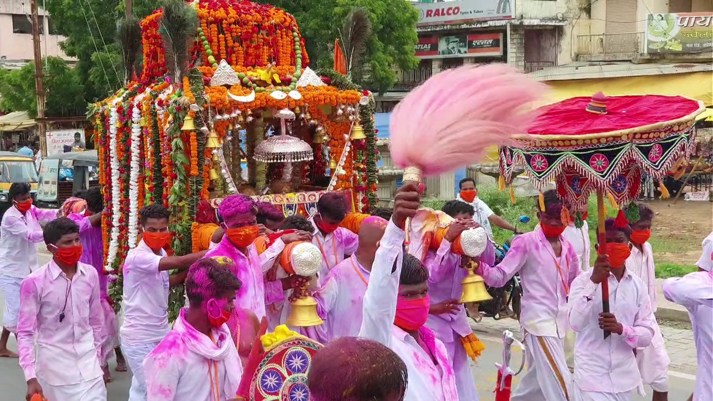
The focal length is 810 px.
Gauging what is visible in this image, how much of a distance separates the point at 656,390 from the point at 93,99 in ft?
70.8

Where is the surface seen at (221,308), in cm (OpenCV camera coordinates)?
(-62, 49, 371)

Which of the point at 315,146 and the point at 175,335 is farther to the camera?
the point at 315,146

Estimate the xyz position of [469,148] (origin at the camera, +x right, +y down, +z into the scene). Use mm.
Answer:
(487, -225, 3506)

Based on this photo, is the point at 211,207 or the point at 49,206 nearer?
the point at 211,207

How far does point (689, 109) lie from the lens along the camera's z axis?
464 centimetres

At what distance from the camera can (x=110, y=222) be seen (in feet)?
27.0

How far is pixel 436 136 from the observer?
3385mm

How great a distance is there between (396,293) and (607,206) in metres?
11.6

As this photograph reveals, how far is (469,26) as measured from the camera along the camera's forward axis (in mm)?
28734

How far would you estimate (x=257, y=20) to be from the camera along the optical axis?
308 inches

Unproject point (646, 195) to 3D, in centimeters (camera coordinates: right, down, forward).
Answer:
(689, -13, 1928)

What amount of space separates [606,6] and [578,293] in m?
25.0

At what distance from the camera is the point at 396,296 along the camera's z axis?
3191 millimetres

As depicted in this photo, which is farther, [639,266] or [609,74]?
[609,74]

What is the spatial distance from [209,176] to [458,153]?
3962 millimetres

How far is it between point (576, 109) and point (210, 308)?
2659 millimetres

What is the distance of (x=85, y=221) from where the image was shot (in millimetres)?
8031

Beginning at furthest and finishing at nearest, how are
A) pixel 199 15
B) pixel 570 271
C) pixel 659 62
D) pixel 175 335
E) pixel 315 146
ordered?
1. pixel 659 62
2. pixel 315 146
3. pixel 199 15
4. pixel 570 271
5. pixel 175 335

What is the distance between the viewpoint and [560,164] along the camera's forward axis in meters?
4.75

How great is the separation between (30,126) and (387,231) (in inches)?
1417

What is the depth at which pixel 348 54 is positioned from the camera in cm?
861

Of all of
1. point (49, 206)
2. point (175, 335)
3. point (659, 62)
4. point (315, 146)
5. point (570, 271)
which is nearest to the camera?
point (175, 335)
